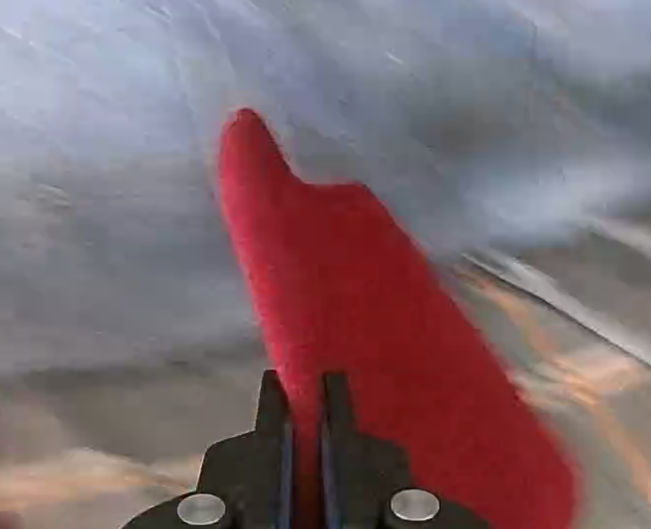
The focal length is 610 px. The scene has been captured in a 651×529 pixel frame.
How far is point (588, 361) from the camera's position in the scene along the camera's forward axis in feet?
0.83

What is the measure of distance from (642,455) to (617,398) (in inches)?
1.14

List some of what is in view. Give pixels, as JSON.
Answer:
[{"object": "red sleeve", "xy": [364, 304]}]

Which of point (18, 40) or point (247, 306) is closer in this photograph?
point (18, 40)

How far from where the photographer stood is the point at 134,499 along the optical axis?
0.802 feet

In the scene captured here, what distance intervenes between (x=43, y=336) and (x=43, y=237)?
0.06 metres

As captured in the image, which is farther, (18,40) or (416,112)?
(416,112)

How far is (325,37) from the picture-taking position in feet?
0.76

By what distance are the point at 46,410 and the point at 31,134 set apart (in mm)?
143

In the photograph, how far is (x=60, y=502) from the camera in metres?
0.25

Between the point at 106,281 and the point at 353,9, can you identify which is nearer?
the point at 353,9

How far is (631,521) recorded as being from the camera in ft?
0.66

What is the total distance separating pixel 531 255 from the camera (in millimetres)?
305

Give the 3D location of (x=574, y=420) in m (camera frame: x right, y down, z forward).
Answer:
(0.105, 0.066, 0.235)

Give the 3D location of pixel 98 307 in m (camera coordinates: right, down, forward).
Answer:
(-0.115, 0.023, 0.293)

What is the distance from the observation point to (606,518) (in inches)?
8.00

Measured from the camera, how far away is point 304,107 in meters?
0.25

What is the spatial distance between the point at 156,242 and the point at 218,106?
7.4 cm
